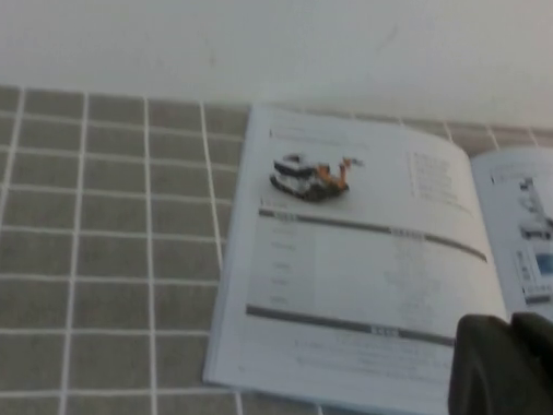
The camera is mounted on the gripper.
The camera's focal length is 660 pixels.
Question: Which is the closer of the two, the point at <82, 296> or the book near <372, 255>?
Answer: The point at <82, 296>

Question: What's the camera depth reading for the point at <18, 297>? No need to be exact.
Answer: Approximately 41 cm

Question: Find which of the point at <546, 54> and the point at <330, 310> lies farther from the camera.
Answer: The point at <546, 54>

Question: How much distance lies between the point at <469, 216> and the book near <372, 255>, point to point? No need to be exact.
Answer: Approximately 12 cm

